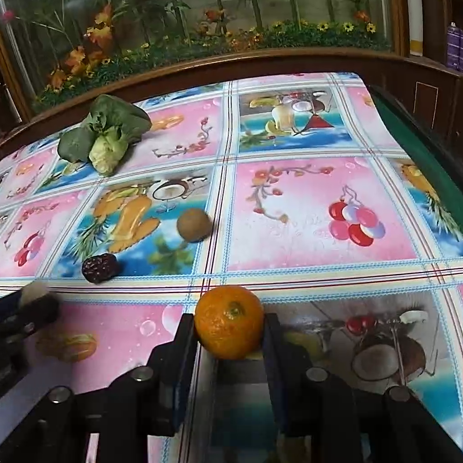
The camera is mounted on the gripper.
Query: Against the oilcloth, is the orange at column 229, row 322 nearer to or farther from the camera? Select closer or farther.
(A) farther (B) closer
Result: B
Query: From the viewpoint of the camera, is the orange at column 229, row 322 to the right or left of the dark date?
(A) left (B) right
Result: B
Query: In the image, should the brown round fruit at column 193, row 224 move up or down to reach the orange at column 229, row 322?
(A) up (B) down
Result: B
Query: From the camera's view, to reach the oilcloth, which way must the orange at column 229, row 322 travel horizontally?
(A) right (B) left
Result: A
Query: Which direction, right or left, gets the brown round fruit at column 193, row 224 over to the dark date?
(A) right (B) left
Result: B
